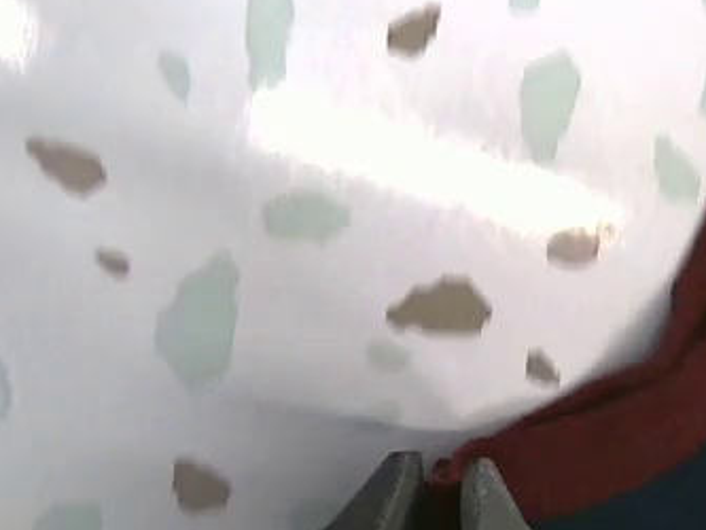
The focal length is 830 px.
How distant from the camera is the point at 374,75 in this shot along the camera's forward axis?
0.140 meters

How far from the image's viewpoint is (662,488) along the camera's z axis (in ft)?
0.506

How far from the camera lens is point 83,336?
13.7cm

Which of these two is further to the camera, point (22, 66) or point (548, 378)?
point (548, 378)

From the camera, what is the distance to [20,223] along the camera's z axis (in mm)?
133

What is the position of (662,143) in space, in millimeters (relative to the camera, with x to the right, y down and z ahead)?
(59, -23, 153)

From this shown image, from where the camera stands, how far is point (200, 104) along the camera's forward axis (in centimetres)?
13.6

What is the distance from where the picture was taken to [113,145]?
0.134 meters

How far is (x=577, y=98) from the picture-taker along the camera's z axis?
0.148 meters

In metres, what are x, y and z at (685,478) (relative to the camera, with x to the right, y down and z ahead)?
(0.066, 0.042, 0.155)

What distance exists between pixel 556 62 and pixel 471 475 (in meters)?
0.074

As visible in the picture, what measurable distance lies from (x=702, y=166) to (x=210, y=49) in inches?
3.64

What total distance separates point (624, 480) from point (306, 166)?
8.4 centimetres

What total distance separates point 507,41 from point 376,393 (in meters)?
0.066

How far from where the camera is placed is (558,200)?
0.492 ft

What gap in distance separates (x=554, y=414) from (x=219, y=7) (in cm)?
9.2

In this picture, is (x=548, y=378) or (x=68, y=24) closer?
(x=68, y=24)

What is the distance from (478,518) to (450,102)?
0.072m

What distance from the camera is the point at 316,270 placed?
14.3cm

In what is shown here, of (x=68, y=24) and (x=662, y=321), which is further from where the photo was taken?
(x=662, y=321)

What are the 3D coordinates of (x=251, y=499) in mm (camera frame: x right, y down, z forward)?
(-18, 41, 146)
